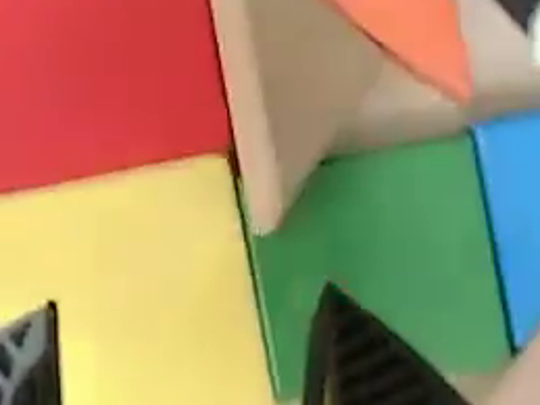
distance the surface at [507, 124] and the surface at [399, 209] I'd say 2.1 cm.
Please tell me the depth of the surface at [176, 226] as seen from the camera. 14.9 cm or so.
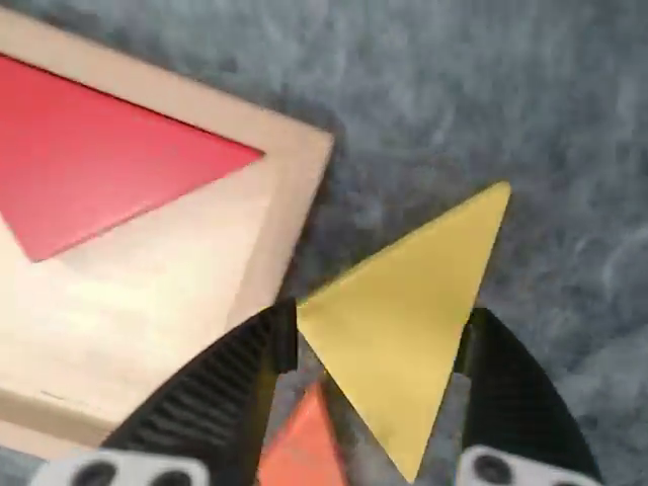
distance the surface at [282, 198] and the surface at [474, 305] I'd say 6.4 cm.
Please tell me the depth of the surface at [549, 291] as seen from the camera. 13.3 cm or so.
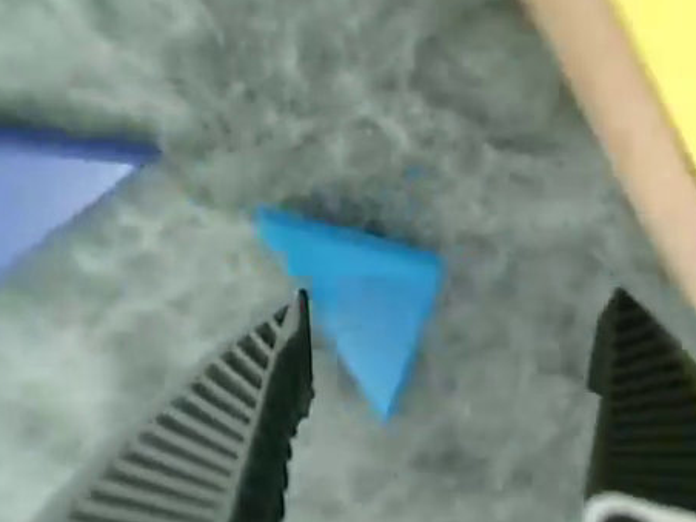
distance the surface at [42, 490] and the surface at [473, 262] I'd say 10.3 cm.
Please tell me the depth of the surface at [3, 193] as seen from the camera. 12.1 cm or so.
